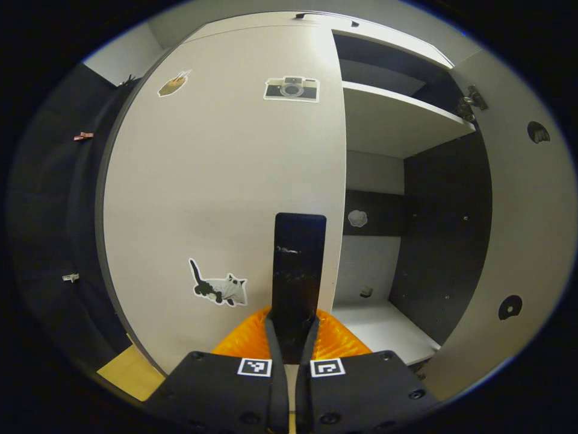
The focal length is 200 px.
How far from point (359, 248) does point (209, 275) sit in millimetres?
378

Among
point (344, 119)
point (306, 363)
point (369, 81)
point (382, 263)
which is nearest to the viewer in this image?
point (306, 363)

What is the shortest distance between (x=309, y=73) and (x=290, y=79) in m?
0.023

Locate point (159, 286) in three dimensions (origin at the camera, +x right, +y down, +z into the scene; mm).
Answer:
(-130, 78, 150)

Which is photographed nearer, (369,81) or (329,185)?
(329,185)

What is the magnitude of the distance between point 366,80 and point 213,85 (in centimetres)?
34.8

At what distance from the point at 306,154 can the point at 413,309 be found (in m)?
0.439

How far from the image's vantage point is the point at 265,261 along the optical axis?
14.7cm

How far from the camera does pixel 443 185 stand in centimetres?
27.7

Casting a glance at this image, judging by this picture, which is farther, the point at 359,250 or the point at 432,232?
the point at 359,250

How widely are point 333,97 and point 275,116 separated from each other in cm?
5.9

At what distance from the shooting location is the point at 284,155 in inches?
5.68

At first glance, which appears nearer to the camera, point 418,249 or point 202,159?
point 202,159

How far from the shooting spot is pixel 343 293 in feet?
1.473

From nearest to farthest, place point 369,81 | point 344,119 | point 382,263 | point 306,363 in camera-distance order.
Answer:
point 306,363 < point 344,119 < point 369,81 < point 382,263

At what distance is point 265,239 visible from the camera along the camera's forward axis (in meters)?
0.147

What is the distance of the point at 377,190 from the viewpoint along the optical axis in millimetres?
426

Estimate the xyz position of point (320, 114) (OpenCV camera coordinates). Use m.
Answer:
(0.026, -0.100, 0.143)

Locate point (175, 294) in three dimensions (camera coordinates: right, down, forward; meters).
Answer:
(-0.111, 0.085, 0.150)

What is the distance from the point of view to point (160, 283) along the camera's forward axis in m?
0.150

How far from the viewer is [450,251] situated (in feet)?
0.826

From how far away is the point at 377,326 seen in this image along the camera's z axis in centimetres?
33.3

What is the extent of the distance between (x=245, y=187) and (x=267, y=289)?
0.314 feet
